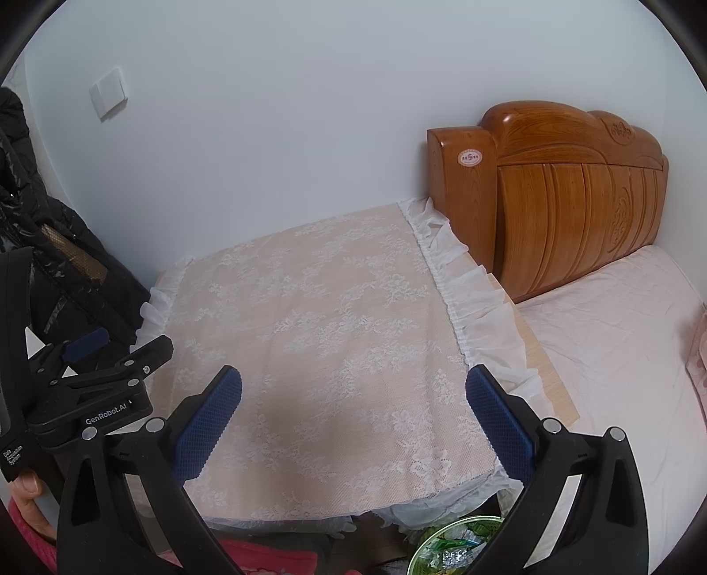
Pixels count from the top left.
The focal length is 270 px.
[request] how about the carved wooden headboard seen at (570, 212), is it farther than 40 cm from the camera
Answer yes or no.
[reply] Yes.
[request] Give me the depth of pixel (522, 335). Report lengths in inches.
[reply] 13.4
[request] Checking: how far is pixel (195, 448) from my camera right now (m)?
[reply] 0.065
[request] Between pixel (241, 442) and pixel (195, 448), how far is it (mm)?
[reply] 306
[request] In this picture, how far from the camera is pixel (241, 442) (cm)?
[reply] 30.9
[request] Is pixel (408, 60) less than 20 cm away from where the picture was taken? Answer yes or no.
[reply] No.
